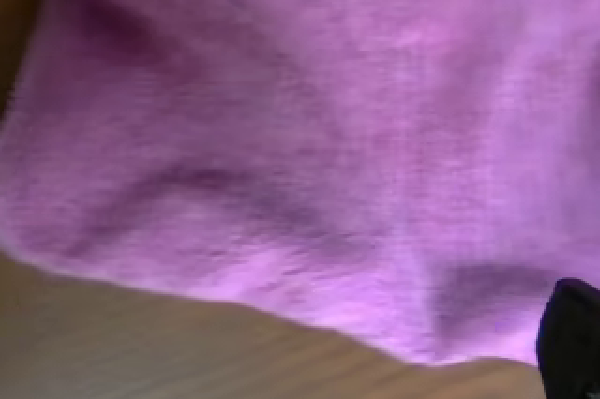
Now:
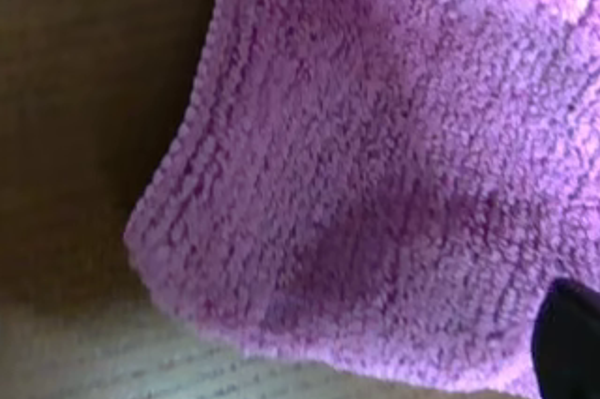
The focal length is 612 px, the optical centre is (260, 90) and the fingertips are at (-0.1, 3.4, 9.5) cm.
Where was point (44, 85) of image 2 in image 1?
out of view
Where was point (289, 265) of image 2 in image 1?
[82, 215]
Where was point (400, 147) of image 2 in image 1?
[159, 139]
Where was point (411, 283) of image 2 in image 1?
[163, 222]
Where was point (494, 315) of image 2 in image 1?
[217, 239]
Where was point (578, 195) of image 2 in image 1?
[279, 165]
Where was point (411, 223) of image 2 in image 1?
[164, 185]
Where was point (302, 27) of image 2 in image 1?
[90, 62]
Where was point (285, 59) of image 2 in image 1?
[73, 80]
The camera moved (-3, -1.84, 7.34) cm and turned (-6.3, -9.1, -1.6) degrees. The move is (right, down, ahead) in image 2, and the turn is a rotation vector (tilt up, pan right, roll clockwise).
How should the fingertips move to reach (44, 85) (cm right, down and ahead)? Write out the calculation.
Match in image 1: out of view, so can't triangulate
Depth by eye ≈ 11.2 cm
Right of the camera = (x - centre x) × depth / focal length = (44 - 260) × 11.2 / 612 = -4.0 cm
Down from the camera = (y - centre y) × depth / focal length = (85 - 90) × 11.2 / 612 = -0.1 cm
From the fingertips = (right, down, depth) - fingertips = (-4.0, -0.1, 11.2) - (-0.1, 3.4, 9.5) = (-3.9, -3.5, 1.7) cm
Would the fingertips close on that exact spot? no
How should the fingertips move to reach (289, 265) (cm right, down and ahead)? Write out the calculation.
Match in image 1: (82, 215)
Lens distortion: small
Without the rotation = (82, 215) rotated by (6.3, 9.1, 1.6) degrees = (183, 140)
Shift in y = 140 - 265 = -125 px
Pixels from centre = 140 - 90 = 50 px
Depth = (focal length × move down - pixels from centre × move ahead) / shift = (612 × (-1.84) - 50 × 7.34) / (-125) = (-1126.08 - 367) / (-125) = -1493.08 / (-125) = 11.9 cm
Right of the camera = (x - centre x) × depth / focal length = (289 - 260) × 11.9 / 612 = 0.6 cm
Down from the camera = (y - centre y) × depth / focal length = (265 - 90) × 11.9 / 612 = 3.4 cm
From the fingertips = (right, down, depth) - fingertips = (0.6, 3.4, 11.9) - (-0.1, 3.4, 9.5) = (0.7, 0.0, 2.4) cm
Would the fingertips close on that exact spot? no
